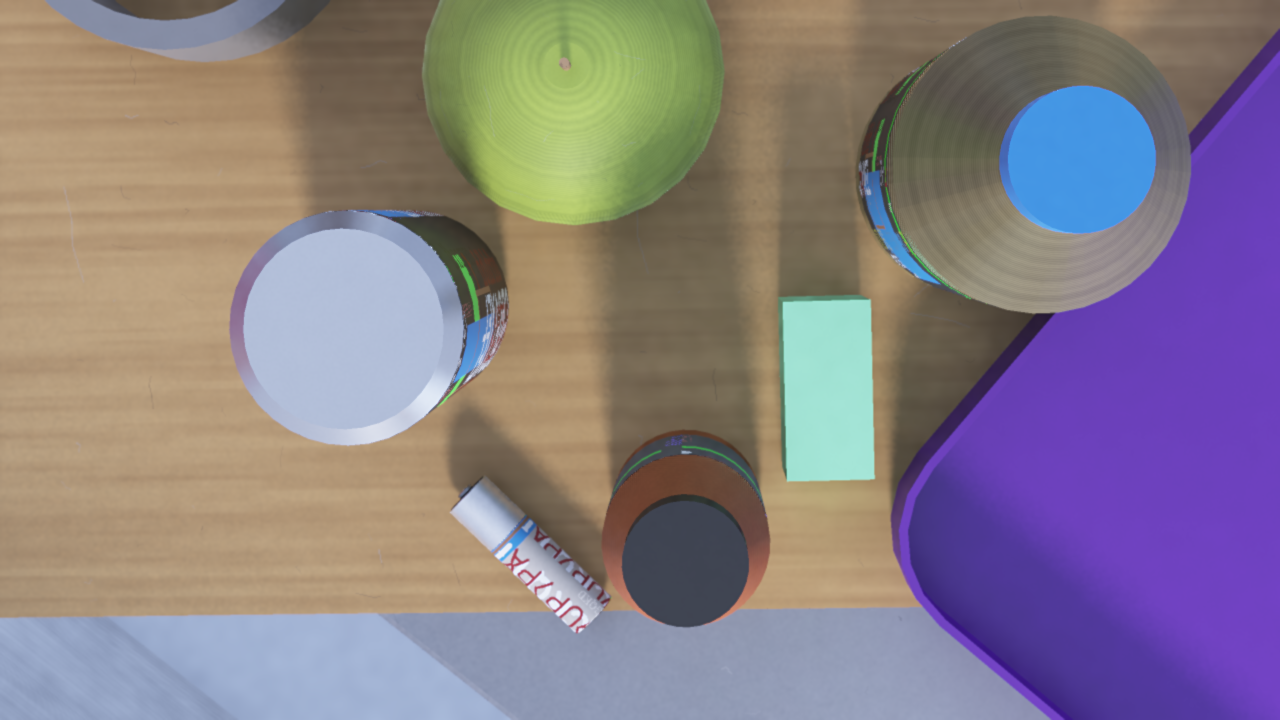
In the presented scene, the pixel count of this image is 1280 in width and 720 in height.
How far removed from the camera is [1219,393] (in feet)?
2.07

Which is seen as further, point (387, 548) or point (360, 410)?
point (387, 548)

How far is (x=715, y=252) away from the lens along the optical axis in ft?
2.09

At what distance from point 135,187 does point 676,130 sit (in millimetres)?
166

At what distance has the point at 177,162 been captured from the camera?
2.093 feet

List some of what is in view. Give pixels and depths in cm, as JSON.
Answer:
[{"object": "battery", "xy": [530, 554], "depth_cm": 62.8}, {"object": "block", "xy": [826, 387], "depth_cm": 60.2}]

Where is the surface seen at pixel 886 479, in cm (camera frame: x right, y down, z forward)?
(7.0, 3.4, 63.9)

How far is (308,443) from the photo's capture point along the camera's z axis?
0.64 m

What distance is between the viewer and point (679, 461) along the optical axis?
0.56m

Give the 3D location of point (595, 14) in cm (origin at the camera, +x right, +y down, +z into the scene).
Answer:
(-1.1, -8.6, 56.1)

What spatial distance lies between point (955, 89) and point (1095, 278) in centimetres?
5.3

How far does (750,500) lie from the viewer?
559 millimetres

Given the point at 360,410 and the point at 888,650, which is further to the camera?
the point at 888,650

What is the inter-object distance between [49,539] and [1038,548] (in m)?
0.28

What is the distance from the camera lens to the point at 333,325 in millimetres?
505

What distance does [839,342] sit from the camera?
1.973 ft

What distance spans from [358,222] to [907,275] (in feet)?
0.62
